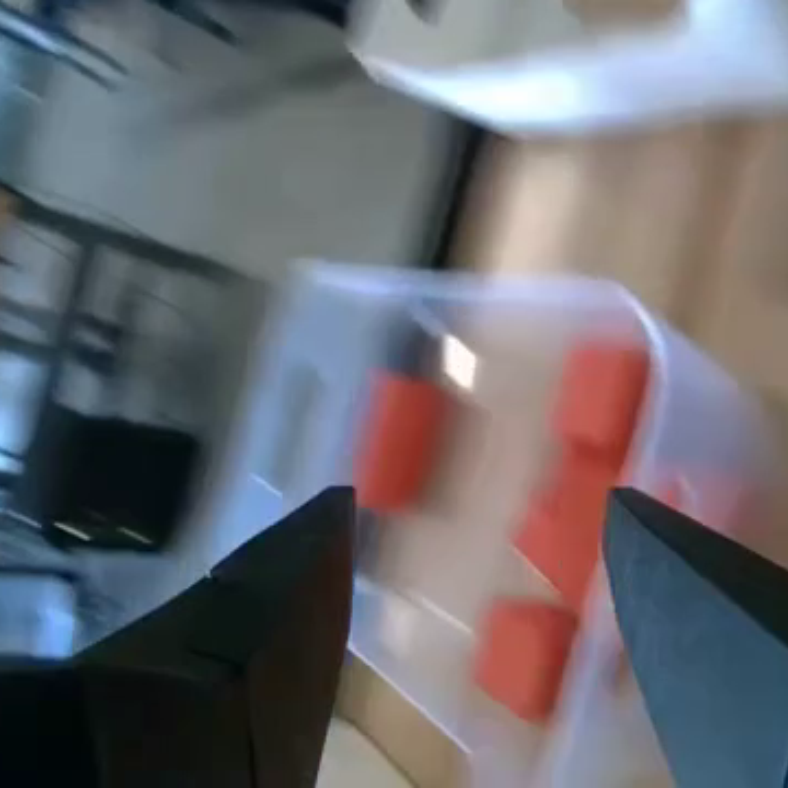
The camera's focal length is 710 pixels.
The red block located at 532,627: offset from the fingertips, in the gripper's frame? 23 millimetres to the right, 90 millimetres down and 92 millimetres forward
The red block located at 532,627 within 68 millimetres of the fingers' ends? no
